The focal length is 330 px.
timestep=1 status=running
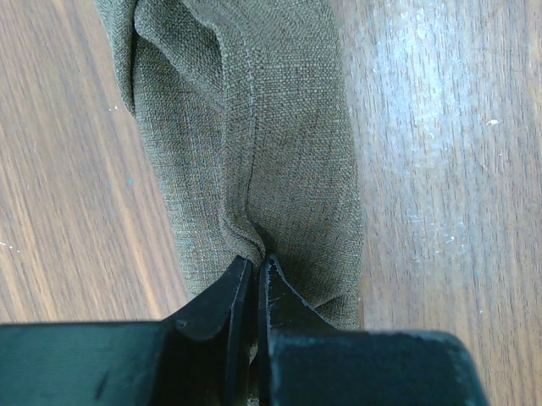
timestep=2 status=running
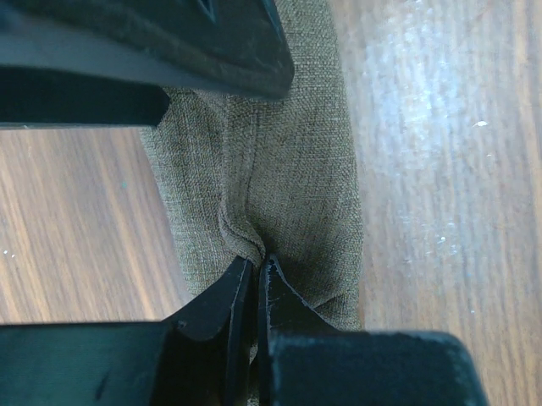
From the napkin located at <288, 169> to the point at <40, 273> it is 162 millimetres.
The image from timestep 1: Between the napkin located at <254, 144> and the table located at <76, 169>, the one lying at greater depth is the table.
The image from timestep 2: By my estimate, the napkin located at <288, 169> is 126 millimetres from the camera.
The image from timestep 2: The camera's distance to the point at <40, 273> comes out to 188 millimetres.
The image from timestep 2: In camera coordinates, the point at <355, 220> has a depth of 132 millimetres.
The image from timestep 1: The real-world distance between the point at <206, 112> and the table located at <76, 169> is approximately 82 millimetres.
